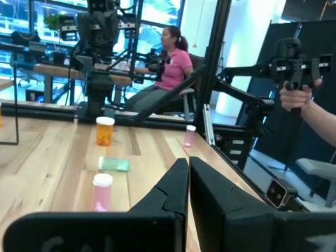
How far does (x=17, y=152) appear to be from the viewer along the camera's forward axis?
1.578 ft

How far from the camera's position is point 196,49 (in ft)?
15.21

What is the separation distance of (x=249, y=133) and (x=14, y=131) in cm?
77.9

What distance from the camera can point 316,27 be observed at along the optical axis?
8.343 feet

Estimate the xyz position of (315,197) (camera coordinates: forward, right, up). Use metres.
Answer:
(2.286, 1.497, -0.729)

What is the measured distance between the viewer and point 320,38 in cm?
248.2

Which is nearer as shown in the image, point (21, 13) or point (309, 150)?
point (309, 150)

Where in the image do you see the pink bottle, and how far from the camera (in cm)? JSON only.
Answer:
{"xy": [101, 191], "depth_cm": 32.9}

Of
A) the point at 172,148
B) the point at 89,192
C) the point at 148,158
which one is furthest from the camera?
the point at 172,148

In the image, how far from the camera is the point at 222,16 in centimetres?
72.1

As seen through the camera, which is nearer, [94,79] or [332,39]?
[94,79]

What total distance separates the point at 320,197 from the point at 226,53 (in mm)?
2965

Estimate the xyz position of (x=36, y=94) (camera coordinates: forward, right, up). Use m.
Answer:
(2.438, -1.435, 0.338)

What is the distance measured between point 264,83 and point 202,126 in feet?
8.93

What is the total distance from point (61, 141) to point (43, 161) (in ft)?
0.38

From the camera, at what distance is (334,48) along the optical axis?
2.32 meters

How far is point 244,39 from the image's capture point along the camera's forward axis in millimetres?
3863

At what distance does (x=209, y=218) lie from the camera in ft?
0.23
